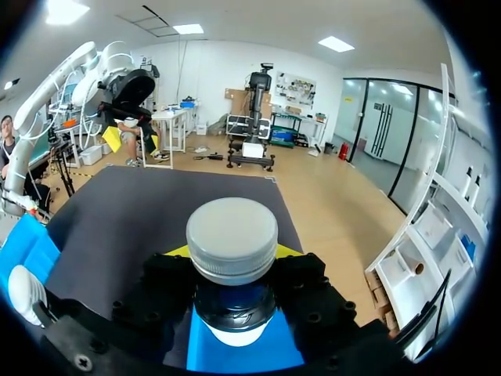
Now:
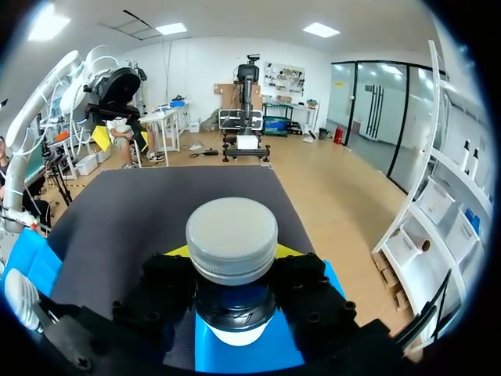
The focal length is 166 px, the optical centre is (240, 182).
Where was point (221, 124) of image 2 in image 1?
[228, 129]
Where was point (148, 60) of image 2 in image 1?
[162, 58]
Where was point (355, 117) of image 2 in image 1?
[361, 134]
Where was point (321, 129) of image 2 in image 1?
[327, 143]
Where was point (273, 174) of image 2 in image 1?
[276, 187]
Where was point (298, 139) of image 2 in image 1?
[303, 152]
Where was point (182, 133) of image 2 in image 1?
[188, 134]
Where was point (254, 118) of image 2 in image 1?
[261, 127]
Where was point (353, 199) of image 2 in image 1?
[352, 216]
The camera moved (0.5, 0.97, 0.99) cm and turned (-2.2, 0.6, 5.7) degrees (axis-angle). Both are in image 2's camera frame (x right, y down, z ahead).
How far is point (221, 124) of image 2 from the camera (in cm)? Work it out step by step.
Same point in image 1: (228, 129)
Lens distortion: small
Corrected for the turn = (228, 129) rotated by (2.2, -0.6, -5.7) degrees = (220, 123)
Shift in x = 220 − 221 = -1 px, too small to triangulate
Estimated depth ≈ 334.9 cm
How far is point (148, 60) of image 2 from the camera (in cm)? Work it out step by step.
Same point in image 1: (162, 58)
Lens distortion: too large to triangulate
Estimated depth ≈ 285.6 cm
